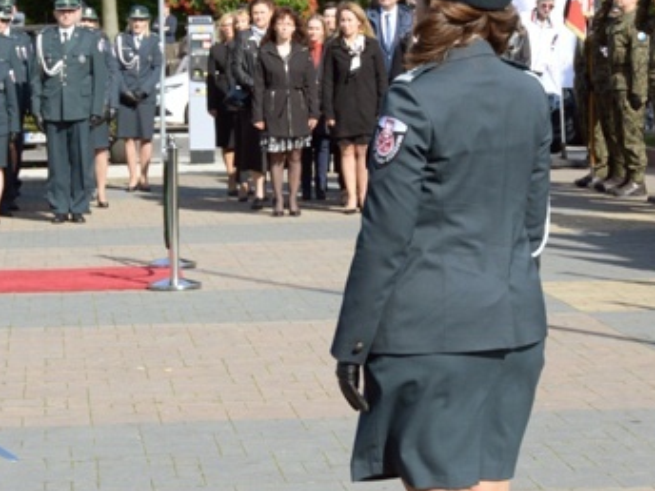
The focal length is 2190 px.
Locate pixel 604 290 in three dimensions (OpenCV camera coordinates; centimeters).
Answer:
(178, 29, 1403)

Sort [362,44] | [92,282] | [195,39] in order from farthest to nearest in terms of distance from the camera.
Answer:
[195,39], [362,44], [92,282]

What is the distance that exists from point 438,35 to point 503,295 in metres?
0.64

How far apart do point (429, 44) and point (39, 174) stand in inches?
853

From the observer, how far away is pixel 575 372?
35.4 feet

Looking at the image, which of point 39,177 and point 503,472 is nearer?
point 503,472

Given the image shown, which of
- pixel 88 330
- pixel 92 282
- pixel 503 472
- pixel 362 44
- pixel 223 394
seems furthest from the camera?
pixel 362 44

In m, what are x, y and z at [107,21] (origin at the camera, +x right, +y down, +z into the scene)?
(-4.96, -5.04, 49.35)

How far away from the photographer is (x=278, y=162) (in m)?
19.9

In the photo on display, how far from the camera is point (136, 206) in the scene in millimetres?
21426

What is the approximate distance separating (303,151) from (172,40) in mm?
16583

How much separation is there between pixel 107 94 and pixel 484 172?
15.7m

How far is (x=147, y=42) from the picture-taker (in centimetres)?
2261

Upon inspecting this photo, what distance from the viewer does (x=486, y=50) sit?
205 inches

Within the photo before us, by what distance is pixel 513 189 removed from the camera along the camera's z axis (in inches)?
205

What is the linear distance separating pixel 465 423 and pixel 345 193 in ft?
51.7

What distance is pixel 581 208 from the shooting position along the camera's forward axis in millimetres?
19964

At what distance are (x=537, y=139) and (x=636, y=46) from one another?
615 inches

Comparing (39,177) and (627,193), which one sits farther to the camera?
(39,177)

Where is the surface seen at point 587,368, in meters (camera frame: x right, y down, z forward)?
(1.30, 0.61, 10.92)

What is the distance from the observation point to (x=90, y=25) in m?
20.6

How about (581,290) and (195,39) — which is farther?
(195,39)

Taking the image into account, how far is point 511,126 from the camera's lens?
5.17 metres
